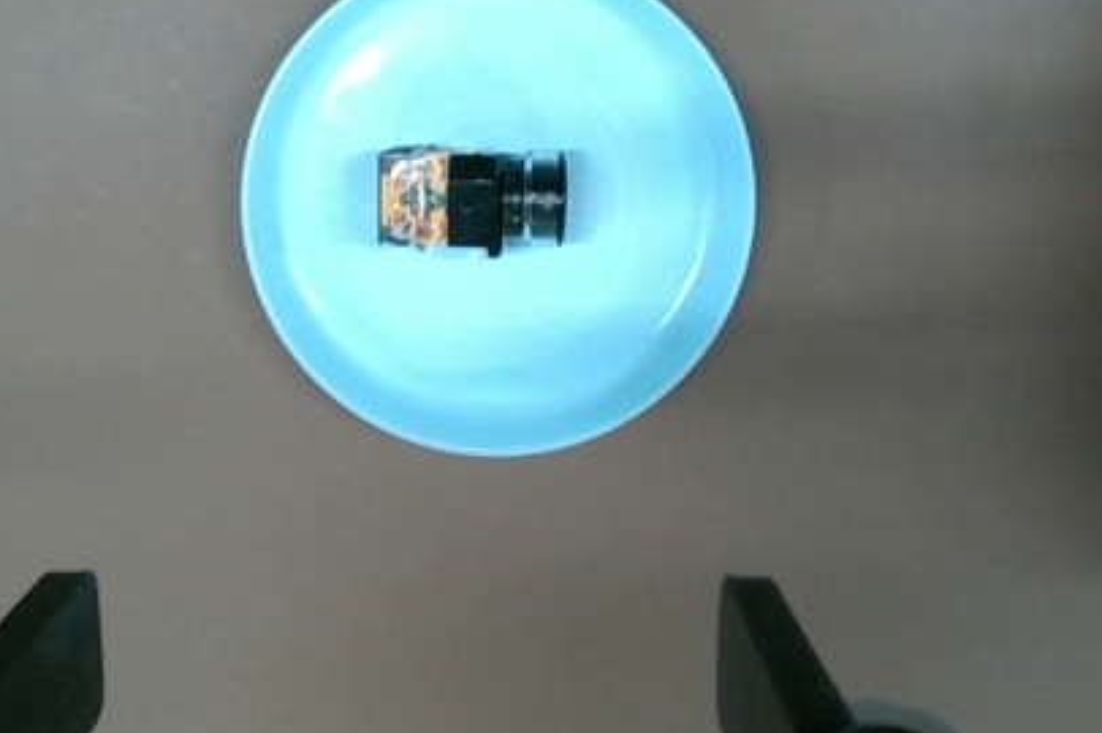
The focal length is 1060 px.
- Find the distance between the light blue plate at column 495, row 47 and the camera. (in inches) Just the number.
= 15.1
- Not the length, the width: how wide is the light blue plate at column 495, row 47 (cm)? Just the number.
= 18.6
